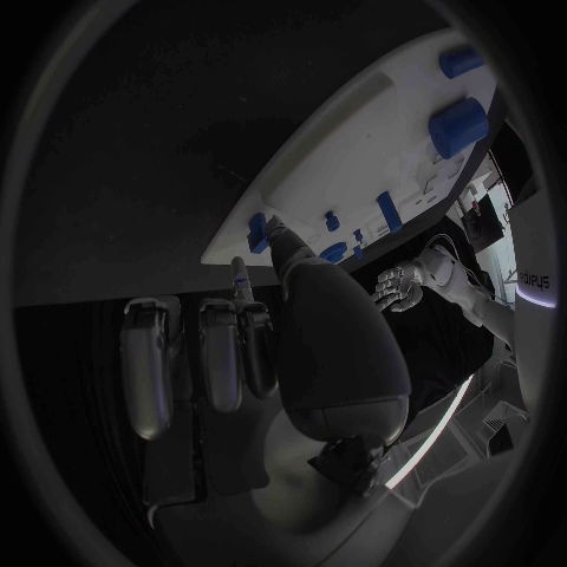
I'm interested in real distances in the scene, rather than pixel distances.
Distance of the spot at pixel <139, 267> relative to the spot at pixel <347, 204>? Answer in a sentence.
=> As the crow flies, the spot at pixel <347, 204> to the spot at pixel <139, 267> is 0.244 meters.
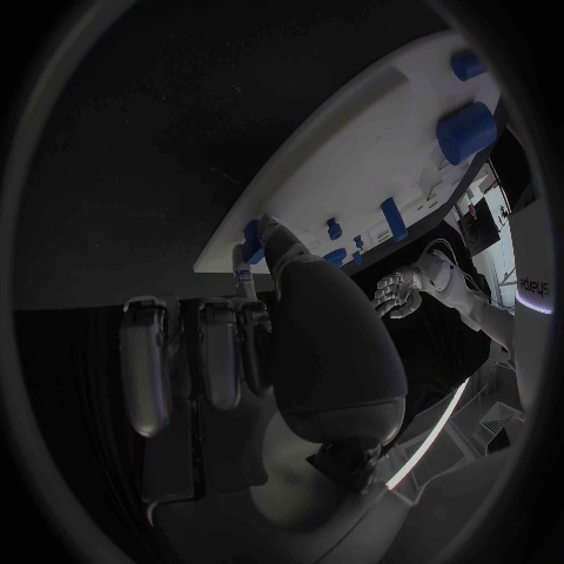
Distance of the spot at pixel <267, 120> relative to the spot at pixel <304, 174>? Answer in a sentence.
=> As the crow flies, the spot at pixel <304, 174> to the spot at pixel <267, 120> is 0.033 meters.
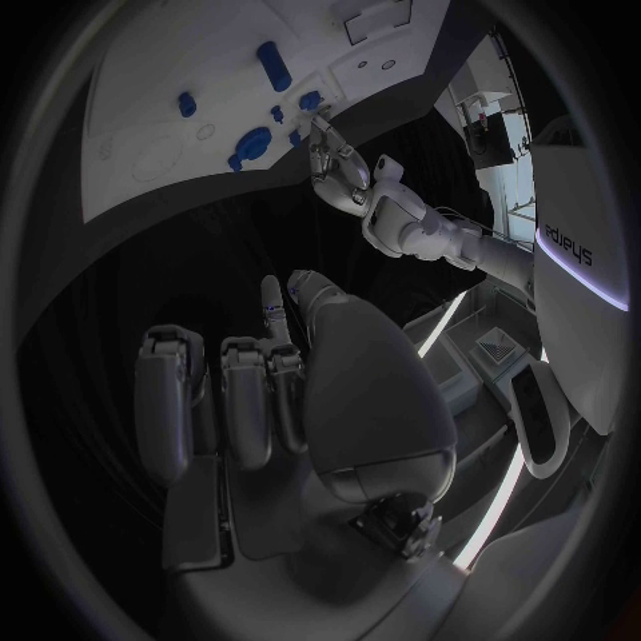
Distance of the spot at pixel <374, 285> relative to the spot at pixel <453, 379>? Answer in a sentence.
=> As the crow flies, the spot at pixel <453, 379> to the spot at pixel <374, 285> is 1.957 meters.
